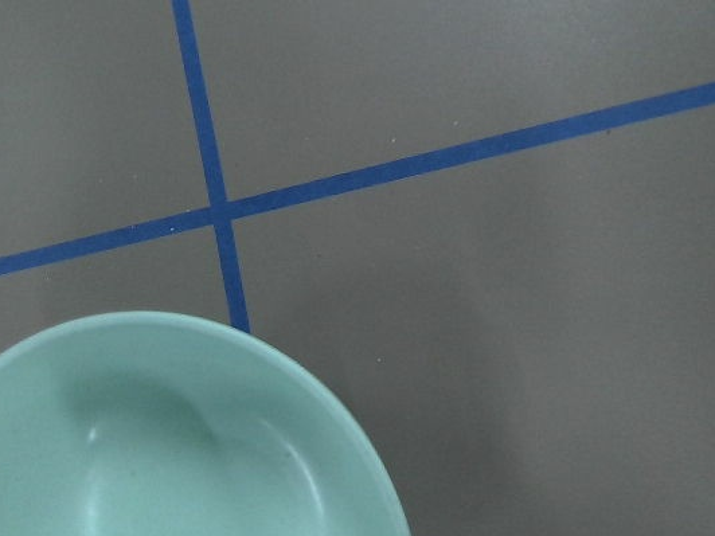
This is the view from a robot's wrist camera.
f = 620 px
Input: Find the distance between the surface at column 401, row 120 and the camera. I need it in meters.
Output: About 0.302 m.
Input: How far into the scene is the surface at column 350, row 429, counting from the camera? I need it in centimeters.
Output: Roughly 18.4 cm.
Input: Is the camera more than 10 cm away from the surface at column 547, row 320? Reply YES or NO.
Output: YES
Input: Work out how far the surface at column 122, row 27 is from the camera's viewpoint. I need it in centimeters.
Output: Around 33.3 cm.
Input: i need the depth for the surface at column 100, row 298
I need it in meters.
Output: Close to 0.326 m.
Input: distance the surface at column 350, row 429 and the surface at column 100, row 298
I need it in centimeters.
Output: ~19.7 cm
